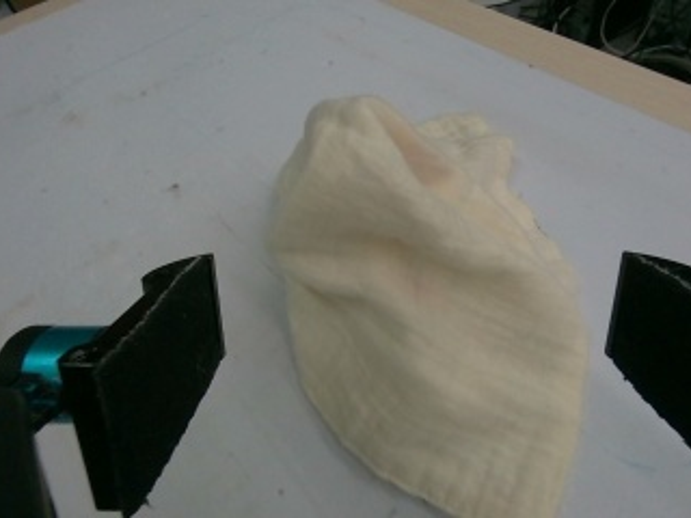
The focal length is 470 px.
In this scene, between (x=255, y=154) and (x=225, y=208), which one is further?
(x=255, y=154)

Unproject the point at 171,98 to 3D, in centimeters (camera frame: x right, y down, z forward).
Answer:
(-13.0, -12.1, 35.6)

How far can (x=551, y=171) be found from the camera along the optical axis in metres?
0.271

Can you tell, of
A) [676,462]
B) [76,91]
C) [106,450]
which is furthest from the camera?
[76,91]

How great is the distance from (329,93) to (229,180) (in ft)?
0.337

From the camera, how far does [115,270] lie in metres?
0.263

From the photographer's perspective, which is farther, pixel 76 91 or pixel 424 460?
pixel 76 91

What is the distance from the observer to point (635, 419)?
0.612 ft

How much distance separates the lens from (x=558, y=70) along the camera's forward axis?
1.083 feet

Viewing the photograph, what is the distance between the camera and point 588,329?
0.211 meters

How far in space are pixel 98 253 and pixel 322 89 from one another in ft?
0.615

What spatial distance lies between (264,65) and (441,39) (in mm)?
141

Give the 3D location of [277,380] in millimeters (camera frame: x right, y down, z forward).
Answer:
(-30, 55, 214)

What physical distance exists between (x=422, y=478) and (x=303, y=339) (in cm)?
7.6

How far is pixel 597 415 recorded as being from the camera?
18.9cm

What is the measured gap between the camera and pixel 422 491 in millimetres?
180

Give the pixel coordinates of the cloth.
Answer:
(426, 314)

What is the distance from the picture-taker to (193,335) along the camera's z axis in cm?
8.9
